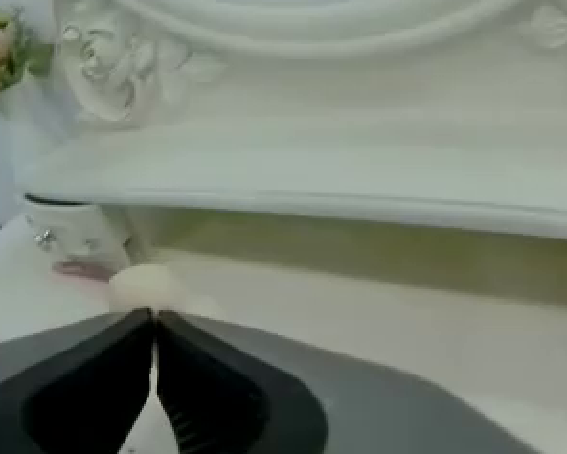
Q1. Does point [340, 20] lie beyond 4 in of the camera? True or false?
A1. True

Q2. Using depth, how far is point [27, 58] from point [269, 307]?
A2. Around 443 mm

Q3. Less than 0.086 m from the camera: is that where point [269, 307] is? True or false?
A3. False

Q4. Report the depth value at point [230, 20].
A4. Around 187 mm

